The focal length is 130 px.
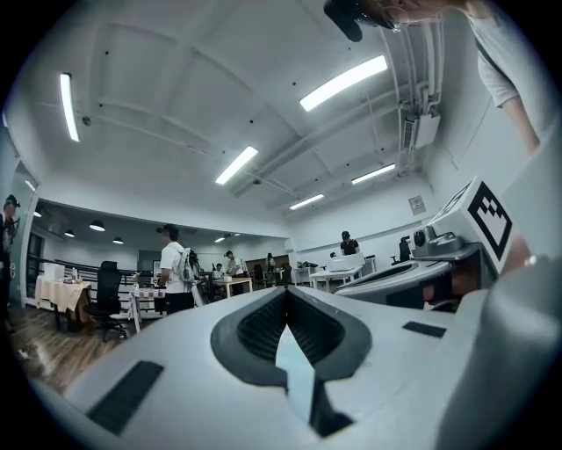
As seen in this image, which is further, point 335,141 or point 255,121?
point 335,141

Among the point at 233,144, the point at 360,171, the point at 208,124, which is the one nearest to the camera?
the point at 208,124

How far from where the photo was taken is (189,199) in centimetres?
299.0

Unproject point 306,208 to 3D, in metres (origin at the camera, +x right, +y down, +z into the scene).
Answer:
(0.981, -0.603, 5.551)

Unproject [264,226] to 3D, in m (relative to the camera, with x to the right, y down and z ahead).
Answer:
(-0.678, 0.127, 4.902)

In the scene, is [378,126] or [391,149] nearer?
[378,126]

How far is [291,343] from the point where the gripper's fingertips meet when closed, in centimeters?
52.5

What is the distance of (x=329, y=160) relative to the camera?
3.22m

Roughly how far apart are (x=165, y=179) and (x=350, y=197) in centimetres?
571.4

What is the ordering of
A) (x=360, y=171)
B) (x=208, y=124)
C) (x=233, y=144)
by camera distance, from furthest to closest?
(x=360, y=171)
(x=233, y=144)
(x=208, y=124)

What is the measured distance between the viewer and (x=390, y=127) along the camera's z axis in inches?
84.47

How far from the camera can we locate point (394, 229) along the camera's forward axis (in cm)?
358.5

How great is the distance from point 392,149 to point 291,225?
458.6 centimetres

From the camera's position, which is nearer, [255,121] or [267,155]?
[255,121]

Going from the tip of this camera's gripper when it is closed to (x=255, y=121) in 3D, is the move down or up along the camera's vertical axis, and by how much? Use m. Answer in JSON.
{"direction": "up", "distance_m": 2.005}

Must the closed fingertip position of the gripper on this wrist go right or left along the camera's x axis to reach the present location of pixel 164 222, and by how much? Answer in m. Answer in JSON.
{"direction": "left", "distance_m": 2.684}

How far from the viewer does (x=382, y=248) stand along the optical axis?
3.77m

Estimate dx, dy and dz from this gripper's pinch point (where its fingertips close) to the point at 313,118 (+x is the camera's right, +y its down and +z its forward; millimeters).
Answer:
(572, -2074, 2024)

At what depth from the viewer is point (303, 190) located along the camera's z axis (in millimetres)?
4410

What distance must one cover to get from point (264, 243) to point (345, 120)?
5.37 meters

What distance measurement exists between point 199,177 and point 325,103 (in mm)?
3571

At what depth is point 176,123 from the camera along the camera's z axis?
1.76 metres

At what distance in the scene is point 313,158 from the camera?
318.0 cm

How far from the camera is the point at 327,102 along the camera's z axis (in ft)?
5.97

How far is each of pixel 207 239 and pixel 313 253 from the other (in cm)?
507.5

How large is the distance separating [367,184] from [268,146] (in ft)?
11.32

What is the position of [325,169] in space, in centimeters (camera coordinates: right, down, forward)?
(121.9, -154.7, 356.4)
